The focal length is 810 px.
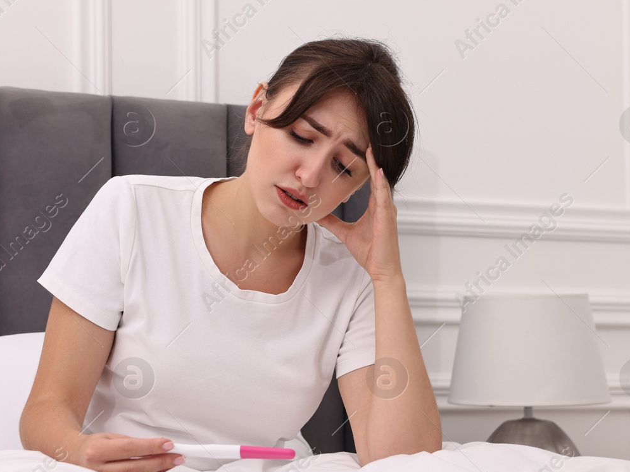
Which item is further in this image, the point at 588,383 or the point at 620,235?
the point at 620,235

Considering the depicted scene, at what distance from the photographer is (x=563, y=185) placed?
7.51 feet

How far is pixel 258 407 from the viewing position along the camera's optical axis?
1.32 metres

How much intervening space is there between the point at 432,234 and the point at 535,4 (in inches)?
29.0

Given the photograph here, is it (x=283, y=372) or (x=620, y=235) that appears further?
(x=620, y=235)

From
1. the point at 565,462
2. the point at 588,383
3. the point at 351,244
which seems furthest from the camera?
the point at 588,383

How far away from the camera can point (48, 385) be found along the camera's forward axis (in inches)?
45.0

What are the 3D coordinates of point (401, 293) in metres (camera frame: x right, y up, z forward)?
(0.15, -0.10, 1.42)

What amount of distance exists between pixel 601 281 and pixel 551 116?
48 centimetres

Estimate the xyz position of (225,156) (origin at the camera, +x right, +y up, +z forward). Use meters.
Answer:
(-0.20, 0.18, 1.82)

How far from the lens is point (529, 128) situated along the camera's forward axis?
7.45ft

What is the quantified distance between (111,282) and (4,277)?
46 centimetres

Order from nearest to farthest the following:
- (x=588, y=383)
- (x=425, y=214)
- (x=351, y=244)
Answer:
1. (x=351, y=244)
2. (x=588, y=383)
3. (x=425, y=214)

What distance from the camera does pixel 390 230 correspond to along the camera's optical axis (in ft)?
4.72

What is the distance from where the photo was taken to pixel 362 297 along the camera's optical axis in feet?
4.95

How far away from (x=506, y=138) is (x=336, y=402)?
0.91 m

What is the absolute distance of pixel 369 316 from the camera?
1490 mm

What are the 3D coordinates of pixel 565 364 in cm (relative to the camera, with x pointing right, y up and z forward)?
(54, -28, 179)

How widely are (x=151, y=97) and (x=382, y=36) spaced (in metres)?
0.64

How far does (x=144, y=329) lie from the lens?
1.26 meters

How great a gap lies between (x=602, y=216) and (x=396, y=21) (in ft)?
2.60

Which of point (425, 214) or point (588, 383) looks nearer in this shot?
point (588, 383)

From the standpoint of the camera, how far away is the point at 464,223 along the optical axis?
2155 millimetres
